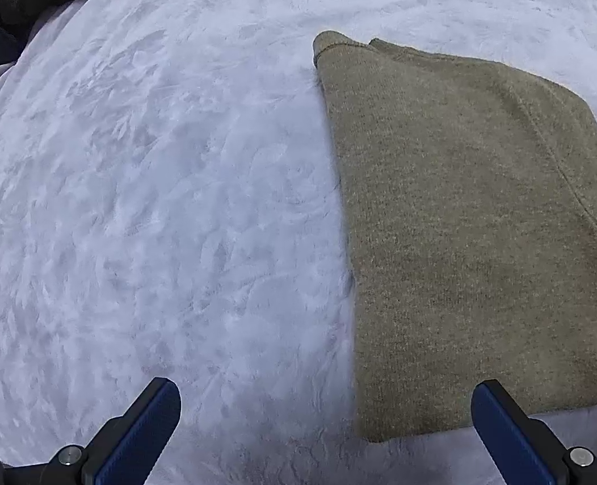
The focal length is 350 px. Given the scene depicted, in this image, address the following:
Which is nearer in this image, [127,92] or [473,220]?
[473,220]

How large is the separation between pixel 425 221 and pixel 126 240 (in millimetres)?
232

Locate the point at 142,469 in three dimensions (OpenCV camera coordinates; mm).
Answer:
(-46, 62, 76)

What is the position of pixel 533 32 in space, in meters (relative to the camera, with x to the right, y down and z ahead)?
(0.247, -0.240, 0.265)

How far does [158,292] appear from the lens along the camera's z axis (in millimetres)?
251

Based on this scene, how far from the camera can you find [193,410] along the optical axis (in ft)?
0.738

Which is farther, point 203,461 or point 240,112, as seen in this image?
point 240,112

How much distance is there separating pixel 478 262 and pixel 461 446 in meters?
0.132

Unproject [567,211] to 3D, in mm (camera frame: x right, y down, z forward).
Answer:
(171, -25, 176)

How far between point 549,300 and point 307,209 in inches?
6.90

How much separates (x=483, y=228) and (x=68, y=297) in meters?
0.331

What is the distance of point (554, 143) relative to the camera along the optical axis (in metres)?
0.189

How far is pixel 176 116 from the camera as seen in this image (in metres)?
0.295

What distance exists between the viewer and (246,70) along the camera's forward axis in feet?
0.972

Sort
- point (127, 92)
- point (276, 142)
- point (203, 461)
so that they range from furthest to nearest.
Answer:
point (127, 92), point (276, 142), point (203, 461)

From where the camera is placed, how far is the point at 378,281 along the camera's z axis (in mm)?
176

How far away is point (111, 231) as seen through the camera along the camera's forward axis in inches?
10.78

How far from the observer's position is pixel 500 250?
17.6 centimetres

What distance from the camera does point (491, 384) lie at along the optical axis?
9.2 centimetres

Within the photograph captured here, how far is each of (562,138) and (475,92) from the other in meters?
0.072

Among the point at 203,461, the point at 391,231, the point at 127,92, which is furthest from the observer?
the point at 127,92

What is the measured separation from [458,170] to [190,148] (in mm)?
211

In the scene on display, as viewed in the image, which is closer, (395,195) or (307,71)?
(395,195)
